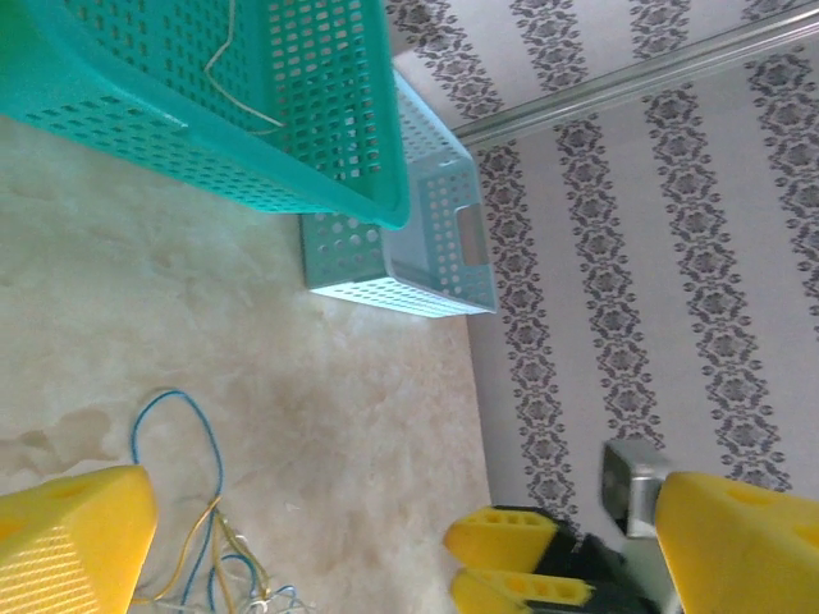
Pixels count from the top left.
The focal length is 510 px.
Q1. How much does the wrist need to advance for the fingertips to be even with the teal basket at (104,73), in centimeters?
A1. around 10.4 cm

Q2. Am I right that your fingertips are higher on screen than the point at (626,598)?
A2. yes

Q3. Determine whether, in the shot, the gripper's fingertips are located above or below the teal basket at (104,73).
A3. below

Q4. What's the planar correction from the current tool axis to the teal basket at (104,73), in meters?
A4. 0.095 m to the left, then 0.070 m up

